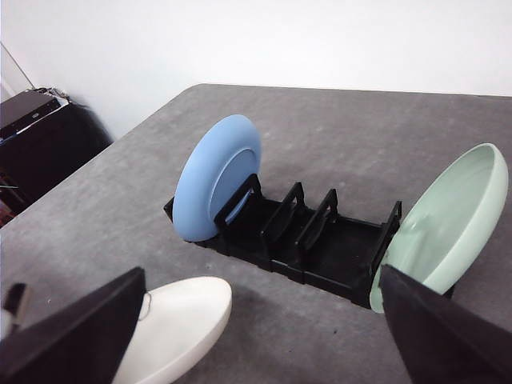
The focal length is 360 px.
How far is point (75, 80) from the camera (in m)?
1.556
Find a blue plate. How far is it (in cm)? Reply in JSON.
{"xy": [226, 155], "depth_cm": 46.9}
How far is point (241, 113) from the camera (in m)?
0.892
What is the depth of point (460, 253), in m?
0.277
